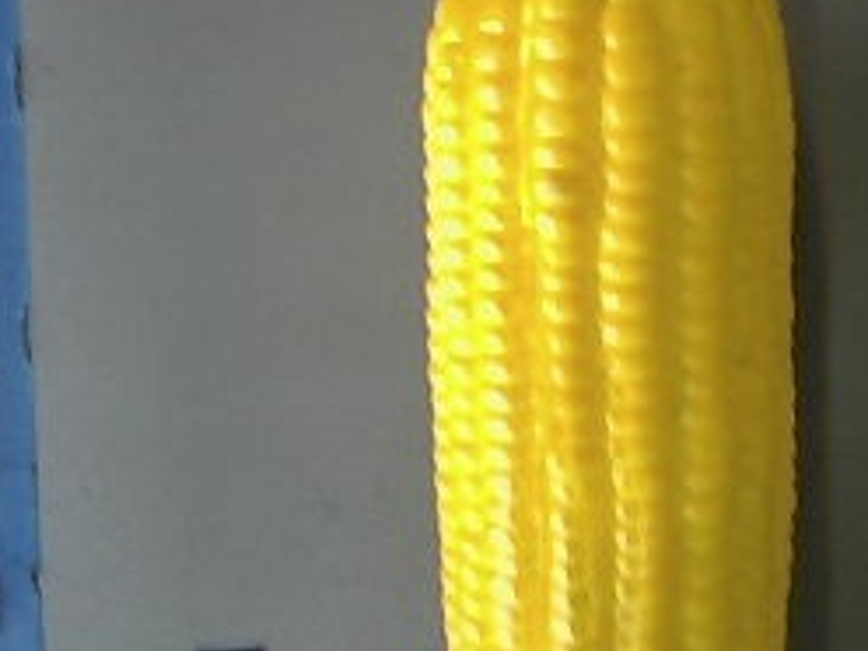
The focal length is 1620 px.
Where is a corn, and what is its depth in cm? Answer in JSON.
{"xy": [607, 85], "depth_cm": 20.1}
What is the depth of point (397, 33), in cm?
24.7
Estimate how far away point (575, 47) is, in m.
0.201
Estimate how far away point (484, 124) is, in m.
0.208
